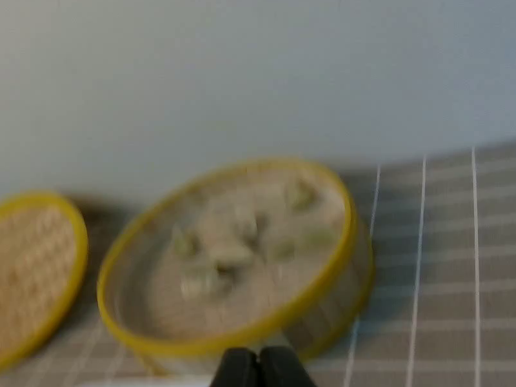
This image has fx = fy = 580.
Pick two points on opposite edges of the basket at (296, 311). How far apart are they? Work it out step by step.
Actual span: about 26.9 cm
Edges: (98, 284), (370, 248)
Span in pixels = sqrt((370 - 98)^2 + (284 - 248)^2) = 274 px
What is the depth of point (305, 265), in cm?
52.9
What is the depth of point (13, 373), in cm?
64.1
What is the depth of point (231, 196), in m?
0.65
